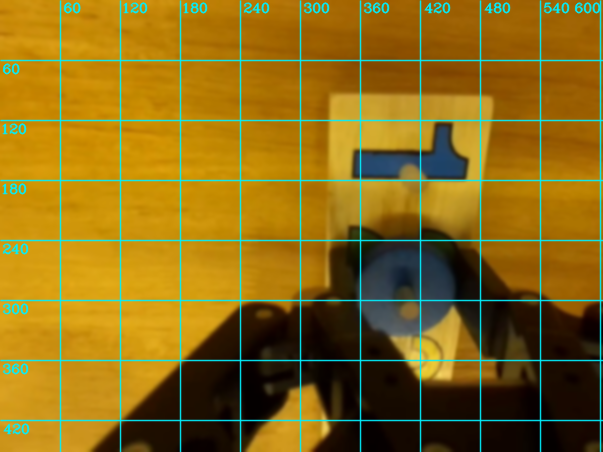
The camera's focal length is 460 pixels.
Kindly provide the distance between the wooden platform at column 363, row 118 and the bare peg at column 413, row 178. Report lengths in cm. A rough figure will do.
3 cm.
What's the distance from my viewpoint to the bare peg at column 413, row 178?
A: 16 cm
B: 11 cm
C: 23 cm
A
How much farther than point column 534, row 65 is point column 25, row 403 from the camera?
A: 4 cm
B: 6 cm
B
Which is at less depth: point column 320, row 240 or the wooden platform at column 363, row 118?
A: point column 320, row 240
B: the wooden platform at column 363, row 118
B
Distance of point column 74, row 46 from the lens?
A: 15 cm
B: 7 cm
A
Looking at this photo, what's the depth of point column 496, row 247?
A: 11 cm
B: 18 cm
B
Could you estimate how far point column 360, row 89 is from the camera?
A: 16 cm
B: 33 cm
A
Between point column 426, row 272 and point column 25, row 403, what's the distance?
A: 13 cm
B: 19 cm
B
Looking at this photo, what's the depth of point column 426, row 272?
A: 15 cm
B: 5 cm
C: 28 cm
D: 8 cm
A
